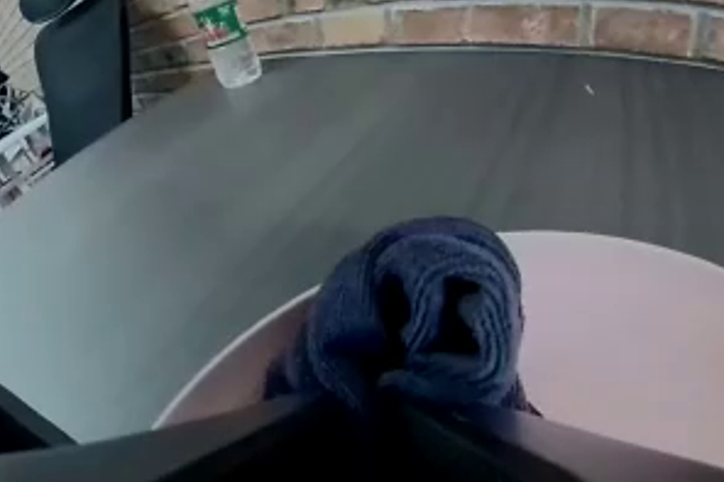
What's the camera's distance to the black chair? Tell me briefly.
=> It's about 63.4 centimeters away.
Looking at the picture, what's the actual width of the bunched navy cloth? Tell me briefly.
=> 6.2 centimeters, roughly.
If I'm looking through this camera, how far away is the bunched navy cloth? Tell me briefly.
=> Its depth is about 10.1 centimeters.
